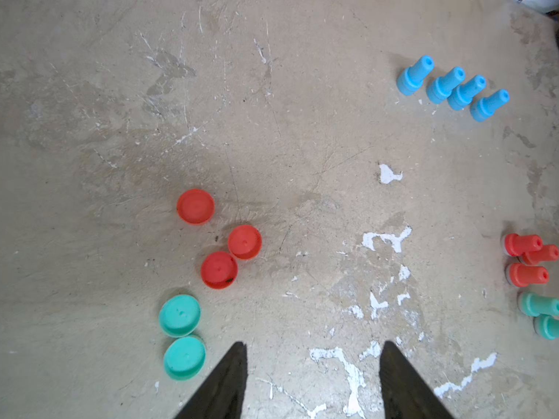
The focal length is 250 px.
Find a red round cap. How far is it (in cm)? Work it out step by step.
Pixel: (220, 268)
Opposite edges: (201, 270), (237, 270)
Size in pixels = 237 − 201 = 36 px
Real size ≈ 2.6 cm
Distance = focal length × real size / size in pixels = 250 × 2.6 / 36 = 18.1 cm
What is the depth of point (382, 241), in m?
0.249
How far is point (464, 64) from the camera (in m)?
0.353
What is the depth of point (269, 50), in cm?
24.6
